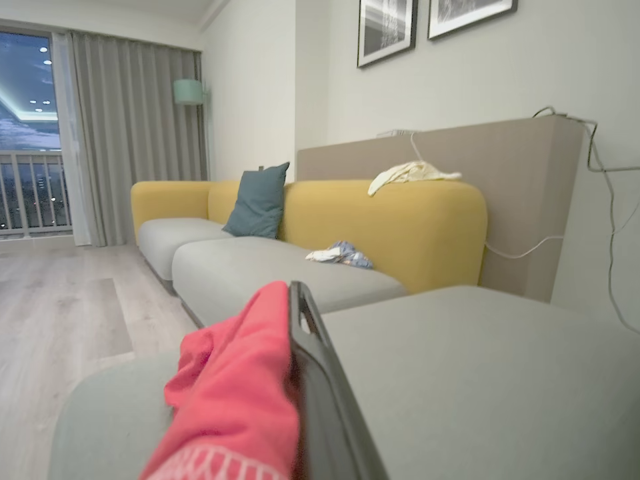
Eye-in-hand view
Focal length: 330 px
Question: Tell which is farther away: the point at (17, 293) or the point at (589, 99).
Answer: The point at (17, 293).

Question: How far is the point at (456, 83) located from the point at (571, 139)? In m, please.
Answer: 0.69 meters.

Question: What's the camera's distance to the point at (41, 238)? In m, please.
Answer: 2.97 meters.

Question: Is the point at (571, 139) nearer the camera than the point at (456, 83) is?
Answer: Yes.

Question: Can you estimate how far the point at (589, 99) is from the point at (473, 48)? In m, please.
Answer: 0.57 meters.

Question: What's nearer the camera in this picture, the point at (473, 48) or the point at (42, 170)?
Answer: The point at (473, 48).

